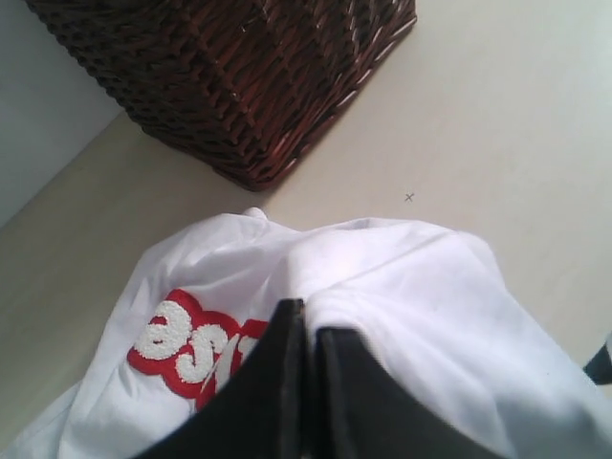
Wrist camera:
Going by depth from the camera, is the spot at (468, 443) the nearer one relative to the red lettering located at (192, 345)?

Yes

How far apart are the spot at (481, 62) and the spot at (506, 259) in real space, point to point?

8.5 in

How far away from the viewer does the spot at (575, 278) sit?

13.2 in

